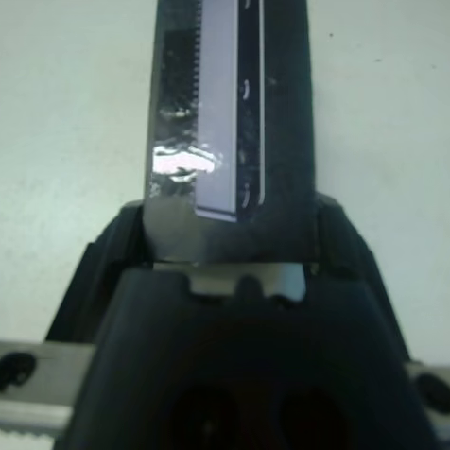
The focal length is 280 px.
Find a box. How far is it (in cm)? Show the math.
Location: (229, 194)
Opposite edges: (148, 129), (312, 129)
Span in pixels = 312 − 148 = 164 px
Real span ≈ 5.7 cm
Distance = focal length × real span ÷ span in pixels = 280 × 5.7 ÷ 164 = 9.7 cm
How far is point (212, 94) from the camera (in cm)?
9.8
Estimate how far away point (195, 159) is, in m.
0.094
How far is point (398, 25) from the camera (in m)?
0.170
